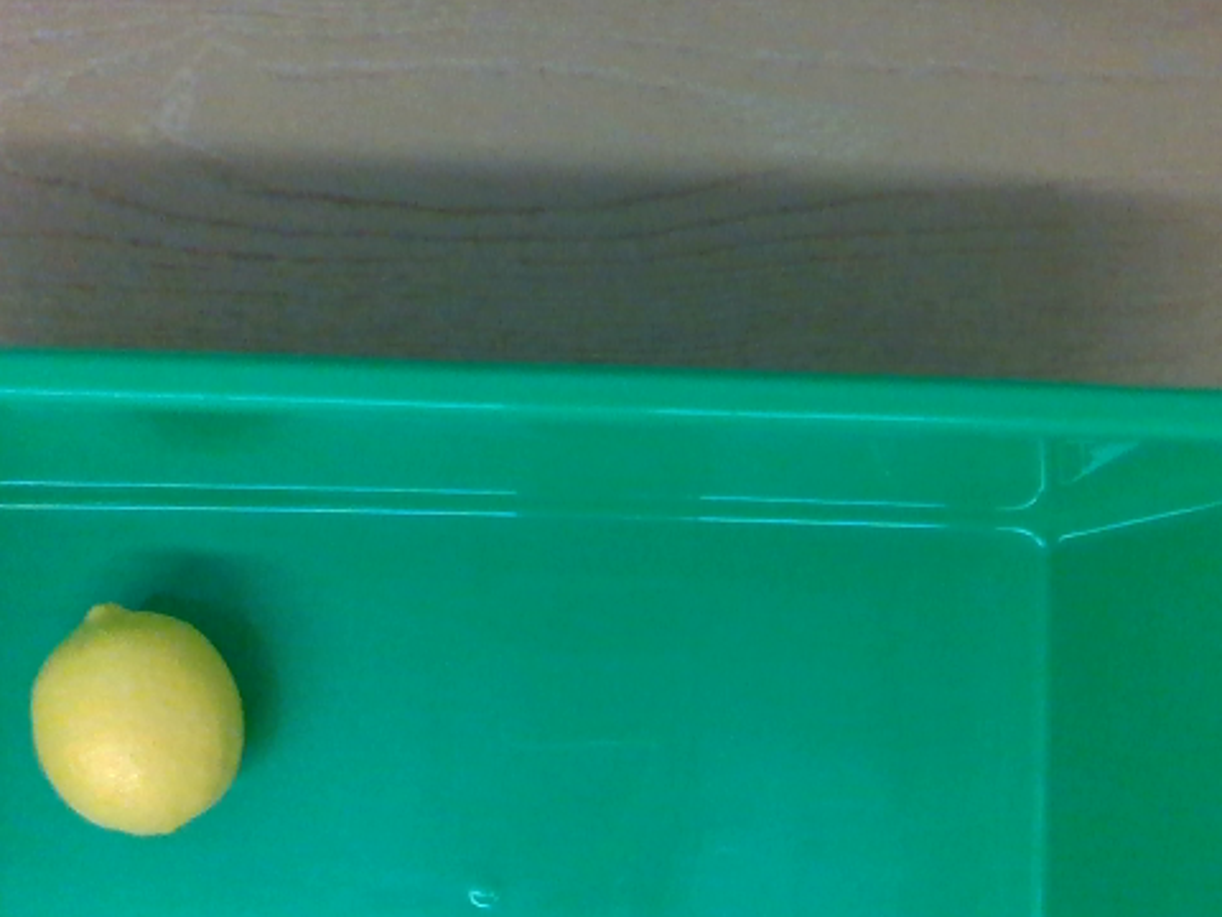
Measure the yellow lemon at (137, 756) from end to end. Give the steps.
Actual span ≈ 6.1 cm
Opposite edges: (137, 612), (137, 836)
Span in pixels = 836 − 612 = 224 px
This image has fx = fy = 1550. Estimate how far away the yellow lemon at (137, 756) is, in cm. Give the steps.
Distance = focal length × actual span / span in pixels = 1550 × 6.1 / 224 = 42.2 cm
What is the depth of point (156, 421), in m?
0.360
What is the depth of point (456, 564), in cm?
46.9
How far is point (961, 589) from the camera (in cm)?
47.6
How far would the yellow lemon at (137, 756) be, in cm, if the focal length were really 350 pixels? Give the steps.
Distance = focal length × actual span / span in pixels = 350 × 6.1 / 224 = 9.5 cm
